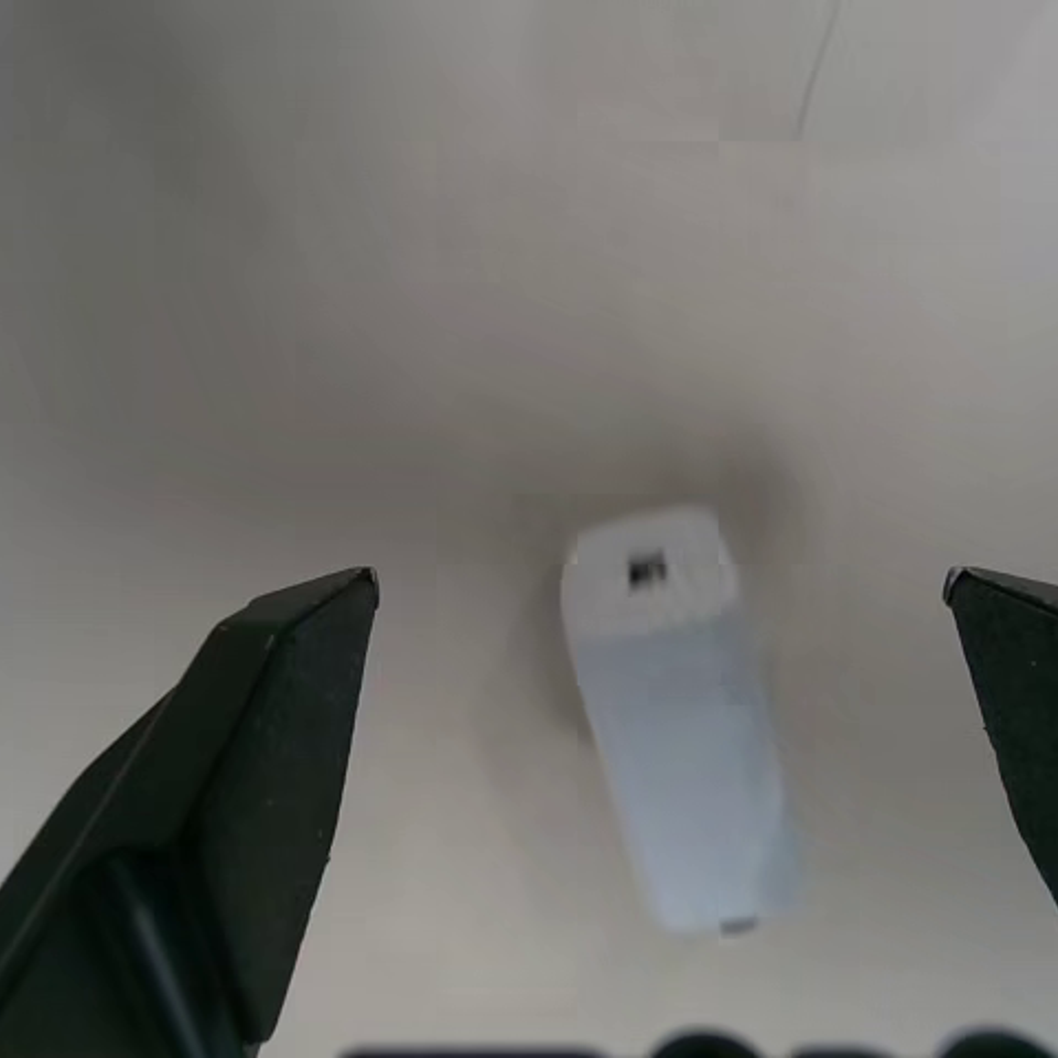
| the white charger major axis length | 5.6 centimetres. |
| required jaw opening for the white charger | 2.1 centimetres. |
